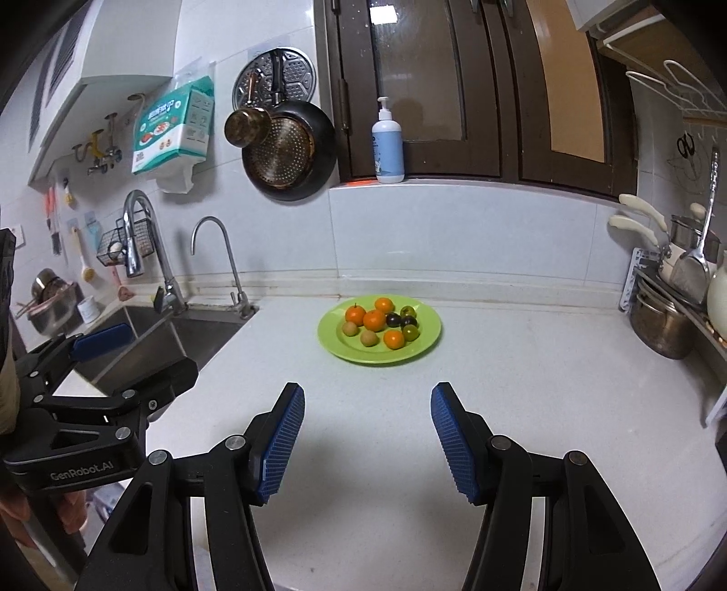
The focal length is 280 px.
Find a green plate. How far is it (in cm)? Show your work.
Pixel: (346, 348)
Opposite edges: (317, 332), (441, 325)
Apparent size = √((441 − 317)² + (332 − 325)²) = 124 px
Physical size ≈ 21.6 cm
Depth = focal length × physical size ÷ apparent size = 280 × 21.6 ÷ 124 = 48.8 cm
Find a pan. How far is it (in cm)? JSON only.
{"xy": [291, 165], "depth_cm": 48.4}
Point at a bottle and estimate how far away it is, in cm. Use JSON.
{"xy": [387, 132], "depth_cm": 45.7}
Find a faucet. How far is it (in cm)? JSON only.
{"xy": [177, 302], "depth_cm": 67.5}
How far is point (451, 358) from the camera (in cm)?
42.6
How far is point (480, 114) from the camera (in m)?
0.445
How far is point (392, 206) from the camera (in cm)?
53.2
